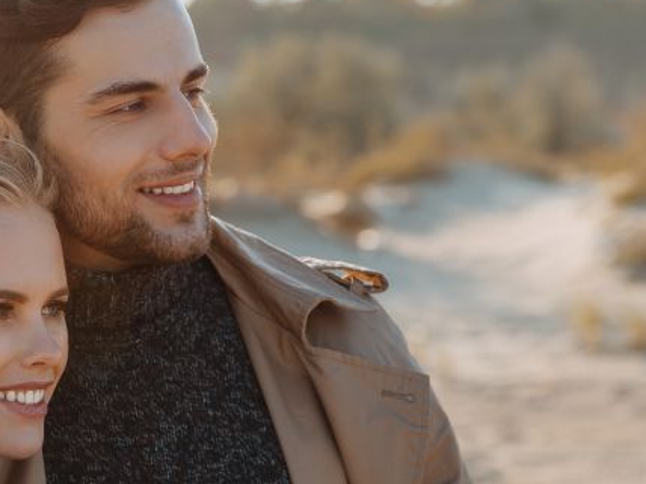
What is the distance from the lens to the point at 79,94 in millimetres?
2641

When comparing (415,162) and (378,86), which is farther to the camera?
(378,86)

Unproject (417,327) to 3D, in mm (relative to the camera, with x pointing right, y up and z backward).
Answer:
(720, -664, -12045)

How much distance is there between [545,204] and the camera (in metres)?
17.9

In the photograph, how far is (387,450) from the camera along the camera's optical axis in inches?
98.6

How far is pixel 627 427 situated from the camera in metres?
8.72

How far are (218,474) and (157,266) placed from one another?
0.39 m

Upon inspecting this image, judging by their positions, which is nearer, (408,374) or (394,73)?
(408,374)

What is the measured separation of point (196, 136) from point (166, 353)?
0.37 metres

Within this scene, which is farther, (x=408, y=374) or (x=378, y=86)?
(x=378, y=86)

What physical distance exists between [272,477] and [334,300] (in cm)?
32

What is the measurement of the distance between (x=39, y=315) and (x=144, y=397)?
17.1 inches

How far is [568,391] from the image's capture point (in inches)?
382

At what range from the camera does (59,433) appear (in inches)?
97.0

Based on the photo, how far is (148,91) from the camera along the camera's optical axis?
265 centimetres

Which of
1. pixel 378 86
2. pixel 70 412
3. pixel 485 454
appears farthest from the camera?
pixel 378 86

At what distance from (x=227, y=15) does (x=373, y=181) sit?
32031mm

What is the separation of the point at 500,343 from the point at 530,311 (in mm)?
1380

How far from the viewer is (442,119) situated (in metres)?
28.4

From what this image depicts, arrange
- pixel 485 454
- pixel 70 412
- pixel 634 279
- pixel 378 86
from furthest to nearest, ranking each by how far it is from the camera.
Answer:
pixel 378 86, pixel 634 279, pixel 485 454, pixel 70 412

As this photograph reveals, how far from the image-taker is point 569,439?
8.51 meters

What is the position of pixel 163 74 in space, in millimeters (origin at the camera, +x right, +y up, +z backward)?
(-271, 284, -2649)

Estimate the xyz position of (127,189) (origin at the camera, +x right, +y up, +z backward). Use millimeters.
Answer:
(-324, 88, -2572)
